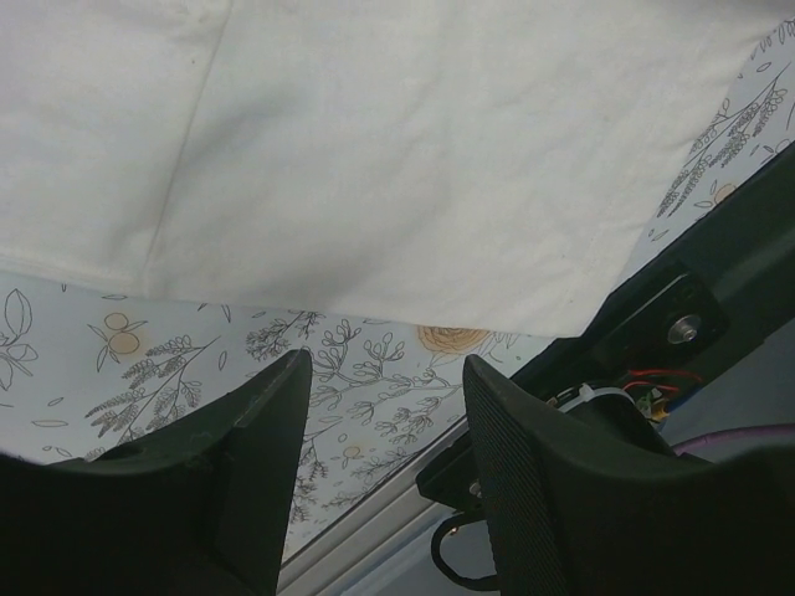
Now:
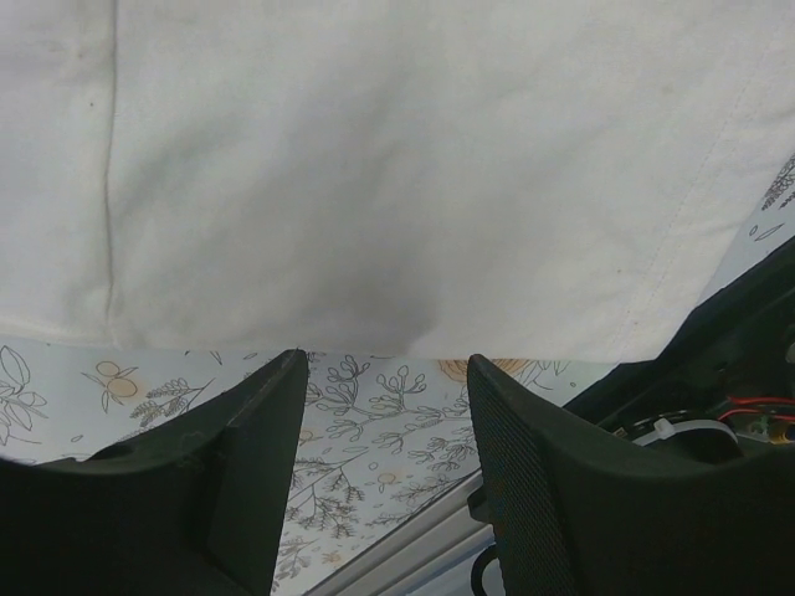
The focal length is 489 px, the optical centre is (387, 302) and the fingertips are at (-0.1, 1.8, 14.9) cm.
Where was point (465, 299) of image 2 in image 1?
[449, 271]
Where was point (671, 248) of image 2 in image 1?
[600, 240]
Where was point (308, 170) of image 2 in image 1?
[354, 143]
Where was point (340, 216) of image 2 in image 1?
[369, 186]
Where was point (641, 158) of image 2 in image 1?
[586, 166]
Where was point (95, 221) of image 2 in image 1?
[166, 163]
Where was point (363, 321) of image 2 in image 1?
[365, 286]
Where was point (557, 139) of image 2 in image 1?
[533, 145]
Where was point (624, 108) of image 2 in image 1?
[579, 128]
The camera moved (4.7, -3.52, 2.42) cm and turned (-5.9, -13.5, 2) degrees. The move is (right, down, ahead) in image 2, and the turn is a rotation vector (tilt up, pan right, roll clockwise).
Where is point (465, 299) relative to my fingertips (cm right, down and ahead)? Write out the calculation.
Same point in image 1: (449, 271)
Lens distortion: small
Without the rotation = (449, 271) rotated by (5.9, 13.5, -2) degrees = (572, 212)
Shift in x = 572 − 465 = 107 px
Pixels from centre = 572 − 387 = 185 px
Depth = (focal length × move right − pixels from centre × move ahead) / shift = (489 × 4.7 − 185 × 2.42) / 107 = (2298.3 − 447.7) / 107 = 1850.6 / 107 = 17.3 cm
Right of the camera = (x − centre x) × depth / focal length = (465 − 387) × 17.3 / 489 = 2.8 cm
Down from the camera = (y − centre y) × depth / focal length = (299 − 302) × 17.3 / 489 = -0.1 cm
Offset = (right, down, depth) − fingertips = (2.8, -0.1, 17.3) − (-0.1, 1.8, 14.9) = (2.9, -1.9, 2.4) cm
Would closing now pinch that exact spot? no
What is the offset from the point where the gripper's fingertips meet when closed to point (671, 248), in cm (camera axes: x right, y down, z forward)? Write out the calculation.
Same point in image 1: (600, 240)
Lens distortion: small
Without the rotation = (600, 240) rotated by (5.9, 13.5, -2) degrees = (759, 163)
Shift in x = 759 − 671 = 88 px
Pixels from centre = 759 − 387 = 372 px
Depth = (focal length × move right − pixels from centre × move ahead) / shift = (489 × 4.7 − 372 × 2.42) / 88 = (2298.3 − 900.24) / 88 = 1398.06 / 88 = 15.9 cm
Right of the camera = (x − centre x) × depth / focal length = (671 − 387) × 15.9 / 489 = 9.2 cm
Down from the camera = (y − centre y) × depth / focal length = (248 − 302) × 15.9 / 489 = -1.8 cm
Offset = (right, down, depth) − fingertips = (9.2, -1.8, 15.9) − (-0.1, 1.8, 14.9) = (9.3, -3.6, 1.0) cm
Would closing now pinch that exact spot? no
